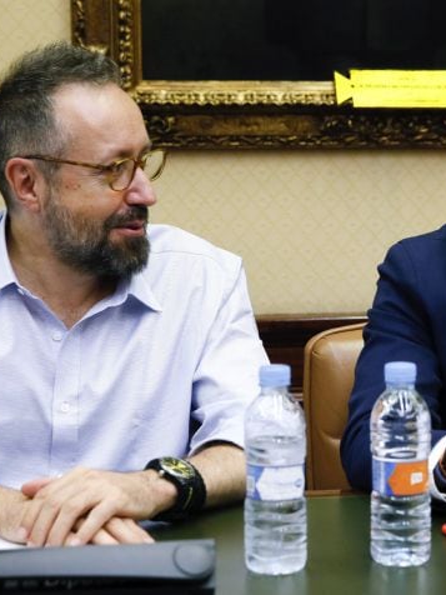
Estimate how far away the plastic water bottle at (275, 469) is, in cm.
133.9
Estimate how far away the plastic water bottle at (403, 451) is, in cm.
134.6
